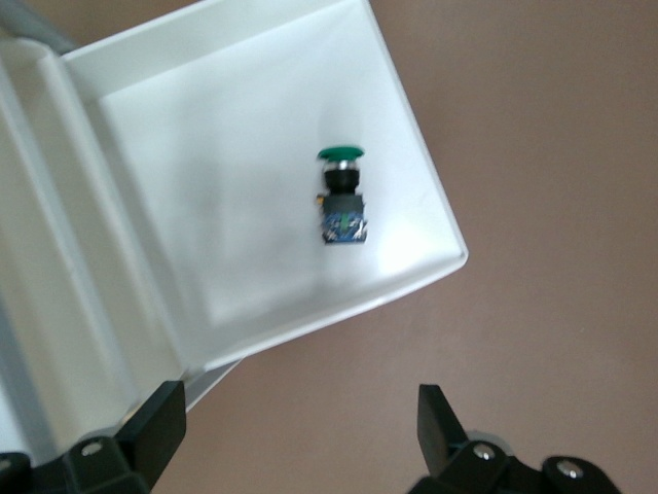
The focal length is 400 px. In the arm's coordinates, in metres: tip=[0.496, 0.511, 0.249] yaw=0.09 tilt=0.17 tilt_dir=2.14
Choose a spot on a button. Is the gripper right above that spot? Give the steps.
Button: pixel (340, 201)
Where the gripper would land: (338, 314)
Error right in the image ≈ 0.009 m
Error up in the image ≈ 0.103 m
Image right, in the arm's axes = (cos(yaw), sin(yaw)) = (cos(0.09), sin(0.09)) = (0.996, 0.090)
Image up, in the arm's axes = (-sin(yaw), cos(yaw)) = (-0.090, 0.996)
Move = error right × image right + error up × image up = 0.009 × (0.996, 0.090) + 0.103 × (-0.090, 0.996) = (0.000, 0.103) m
New position = tip + move = (0.496, 0.511) + (0.000, 0.103) = (0.496, 0.614) m
Length of the move = √(0.000² + 0.103²) = 0.103 m
Lined up (within 0.02 m)? 0.103 ≥ 0.02, so no
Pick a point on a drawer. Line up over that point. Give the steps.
Drawer: pixel (205, 185)
Where the gripper would land: (338, 314)
Error right in the image ≈ -0.110 m
Error up in the image ≈ 0.123 m
Image right, in the arm's axes = (cos(yaw), sin(yaw)) = (cos(0.09), sin(0.09)) = (0.996, 0.090)
Image up, in the arm's axes = (-sin(yaw), cos(yaw)) = (-0.090, 0.996)
Move = error right × image right + error up × image up = -0.110 × (0.996, 0.090) + 0.123 × (-0.090, 0.996) = (-0.121, 0.113) m
New position = tip + move = (0.496, 0.511) + (-0.121, 0.113) = (0.375, 0.624) m
Length of the move = √((-0.121)² + 0.113²) = 0.166 m
Lined up already (within 0.02 m)? 0.166 ≥ 0.02, so no
